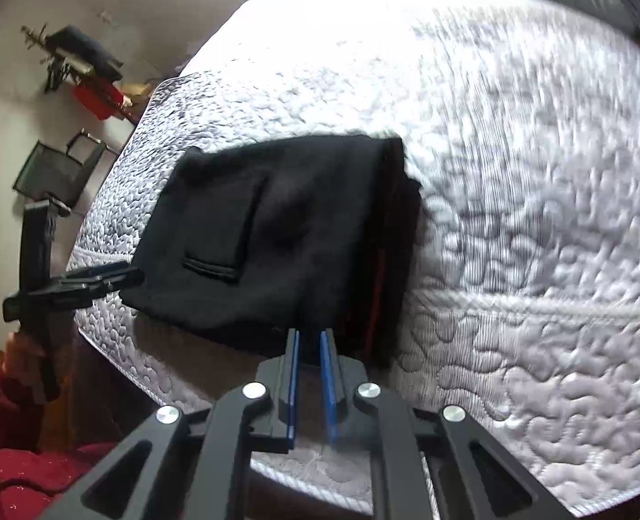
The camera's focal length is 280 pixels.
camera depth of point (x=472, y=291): 0.17 m
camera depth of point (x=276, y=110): 0.34 m
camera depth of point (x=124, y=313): 0.31 m
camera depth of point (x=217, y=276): 0.21 m
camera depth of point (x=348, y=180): 0.17 m
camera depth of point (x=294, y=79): 0.37 m
